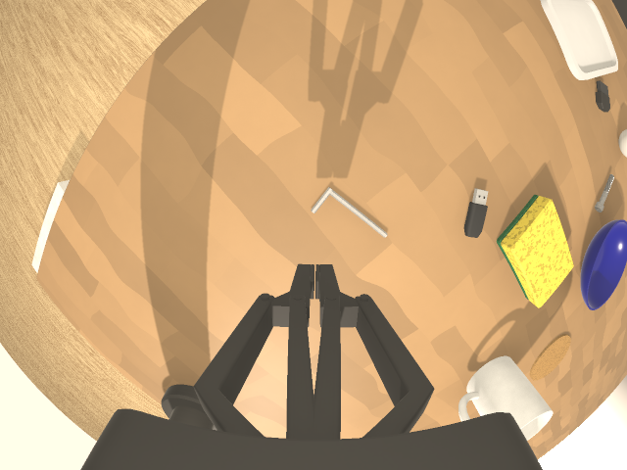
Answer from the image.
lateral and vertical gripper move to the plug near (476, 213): right by 131 millimeters; up by 30 millimeters
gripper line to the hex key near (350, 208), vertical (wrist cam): up by 32 millimeters
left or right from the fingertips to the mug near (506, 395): right
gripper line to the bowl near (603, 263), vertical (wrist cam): down by 32 millimeters
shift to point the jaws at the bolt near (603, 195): right by 354 millimeters; up by 62 millimeters
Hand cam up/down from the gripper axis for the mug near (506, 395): down
